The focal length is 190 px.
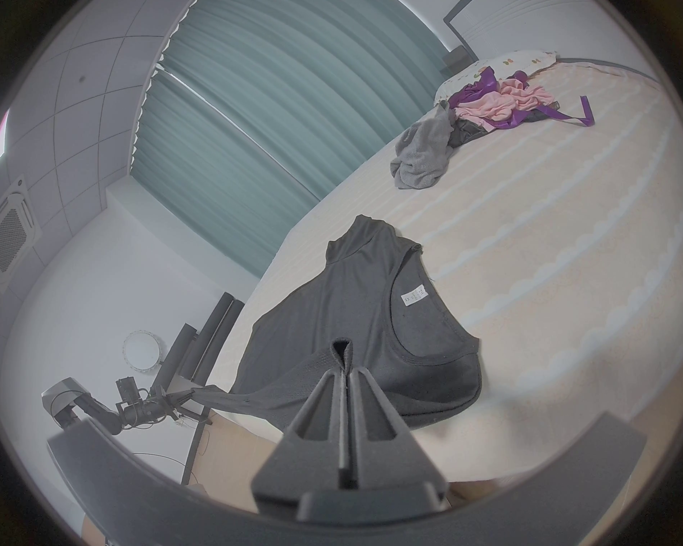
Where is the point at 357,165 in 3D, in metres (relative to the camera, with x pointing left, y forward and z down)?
(-0.144, 1.498, -0.941)

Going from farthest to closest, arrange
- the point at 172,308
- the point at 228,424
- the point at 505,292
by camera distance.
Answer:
the point at 172,308 > the point at 228,424 > the point at 505,292

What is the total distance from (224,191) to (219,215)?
358mm

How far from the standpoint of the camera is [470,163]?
294mm

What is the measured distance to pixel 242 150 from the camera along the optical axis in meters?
1.446

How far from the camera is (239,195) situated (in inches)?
70.29

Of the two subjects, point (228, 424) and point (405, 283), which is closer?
point (405, 283)

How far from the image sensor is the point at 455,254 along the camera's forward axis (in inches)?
8.54

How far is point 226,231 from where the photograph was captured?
84.31 inches

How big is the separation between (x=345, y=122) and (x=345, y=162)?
0.340 m

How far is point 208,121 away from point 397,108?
170.2 cm

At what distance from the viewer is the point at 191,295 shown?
191.5cm

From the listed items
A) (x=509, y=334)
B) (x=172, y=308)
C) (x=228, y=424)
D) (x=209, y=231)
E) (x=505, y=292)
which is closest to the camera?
(x=509, y=334)

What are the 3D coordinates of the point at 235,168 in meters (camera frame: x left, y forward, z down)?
(1.062, 1.569, -1.052)

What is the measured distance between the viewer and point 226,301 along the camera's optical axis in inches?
84.80

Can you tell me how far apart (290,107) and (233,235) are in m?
1.640

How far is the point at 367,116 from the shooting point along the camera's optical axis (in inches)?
47.52

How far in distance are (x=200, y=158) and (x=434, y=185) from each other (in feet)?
7.409

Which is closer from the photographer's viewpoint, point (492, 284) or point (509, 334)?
point (509, 334)

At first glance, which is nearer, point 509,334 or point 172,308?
point 509,334

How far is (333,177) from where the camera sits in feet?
5.216

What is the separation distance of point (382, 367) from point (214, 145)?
2.228 m

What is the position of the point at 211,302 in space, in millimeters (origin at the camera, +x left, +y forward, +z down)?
(1652, 2064, 378)
